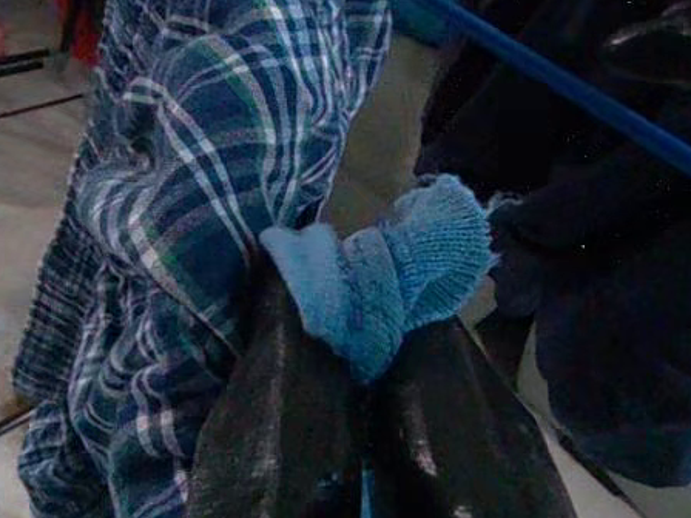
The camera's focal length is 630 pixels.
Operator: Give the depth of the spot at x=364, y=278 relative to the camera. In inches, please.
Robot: 2.8 in
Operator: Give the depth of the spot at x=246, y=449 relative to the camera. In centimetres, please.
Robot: 6.1 cm
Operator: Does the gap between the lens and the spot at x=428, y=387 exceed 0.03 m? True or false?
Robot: true
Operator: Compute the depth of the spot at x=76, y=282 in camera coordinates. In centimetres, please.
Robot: 22.7 cm
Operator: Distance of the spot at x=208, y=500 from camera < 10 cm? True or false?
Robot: true
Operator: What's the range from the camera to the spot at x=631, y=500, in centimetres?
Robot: 91.8 cm
